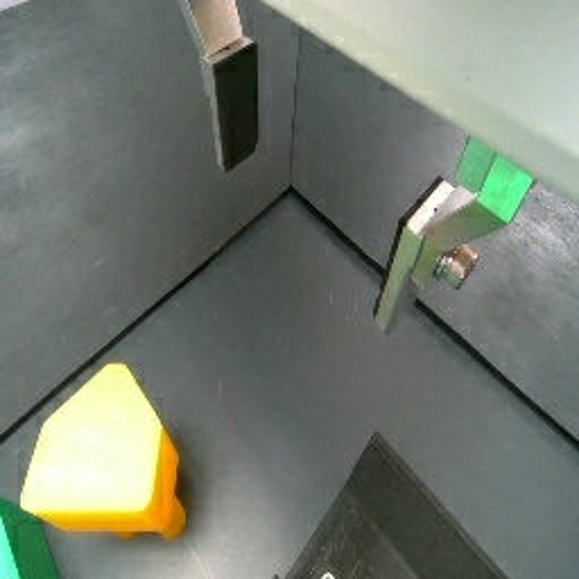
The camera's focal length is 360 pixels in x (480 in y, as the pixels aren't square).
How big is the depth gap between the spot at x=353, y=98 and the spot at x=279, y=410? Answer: 4.8 cm
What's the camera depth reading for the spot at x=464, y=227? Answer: 9.6 cm
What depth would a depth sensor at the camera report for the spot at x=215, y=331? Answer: 32.9 cm
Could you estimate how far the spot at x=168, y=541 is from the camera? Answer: 24.9 cm
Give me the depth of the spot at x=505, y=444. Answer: 28.1 cm
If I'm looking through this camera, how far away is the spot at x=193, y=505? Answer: 26.0 cm
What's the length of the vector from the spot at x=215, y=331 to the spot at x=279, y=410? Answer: 8.3 cm
